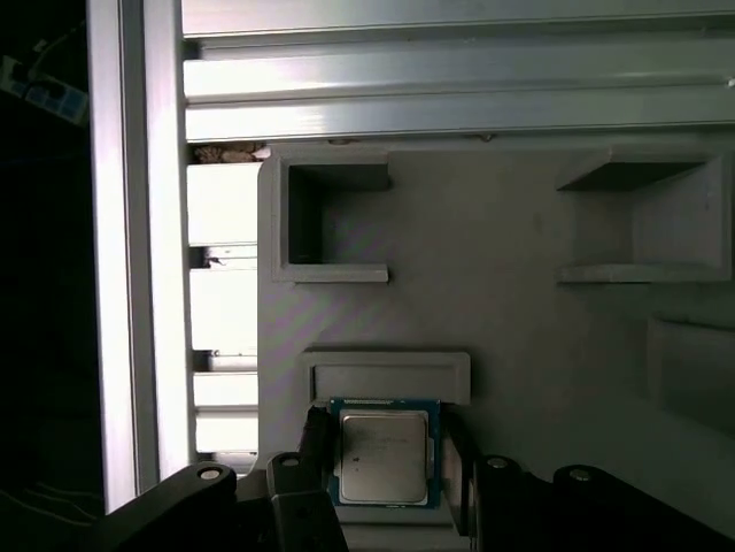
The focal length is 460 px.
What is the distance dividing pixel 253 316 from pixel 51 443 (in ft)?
3.799

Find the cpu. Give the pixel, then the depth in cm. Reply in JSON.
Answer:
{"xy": [381, 457], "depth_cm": 15.1}

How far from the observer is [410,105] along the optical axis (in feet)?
0.561

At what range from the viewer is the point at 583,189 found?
0.157 m

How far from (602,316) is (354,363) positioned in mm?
90

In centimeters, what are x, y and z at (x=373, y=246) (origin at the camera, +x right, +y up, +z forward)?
(0.3, 1.4, 16.5)

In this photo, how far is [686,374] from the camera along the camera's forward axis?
5.74 inches

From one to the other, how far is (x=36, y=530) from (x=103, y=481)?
1206 mm

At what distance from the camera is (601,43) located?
0.168 metres

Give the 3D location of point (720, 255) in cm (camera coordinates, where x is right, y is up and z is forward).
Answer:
(9.6, 0.8, 12.1)

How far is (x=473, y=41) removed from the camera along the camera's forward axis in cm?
17.1

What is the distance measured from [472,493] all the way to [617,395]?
8.9 centimetres

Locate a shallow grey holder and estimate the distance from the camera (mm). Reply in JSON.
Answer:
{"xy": [385, 373], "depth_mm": 156}

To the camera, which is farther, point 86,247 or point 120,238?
point 86,247

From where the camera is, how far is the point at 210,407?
0.581 feet

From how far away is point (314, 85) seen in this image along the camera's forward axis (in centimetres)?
17.2

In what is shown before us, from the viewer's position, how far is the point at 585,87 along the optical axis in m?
0.168

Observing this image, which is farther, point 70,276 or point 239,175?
point 70,276

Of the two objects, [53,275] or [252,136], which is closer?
[252,136]
